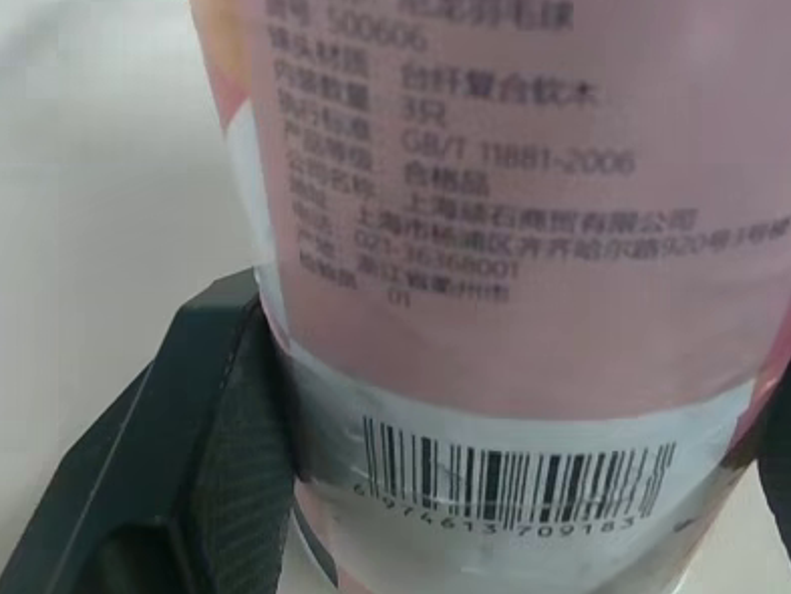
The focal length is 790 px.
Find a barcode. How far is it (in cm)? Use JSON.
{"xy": [514, 490], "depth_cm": 6.5}
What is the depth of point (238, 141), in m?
0.06
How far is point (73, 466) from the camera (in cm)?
6.0
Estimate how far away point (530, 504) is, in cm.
6.7
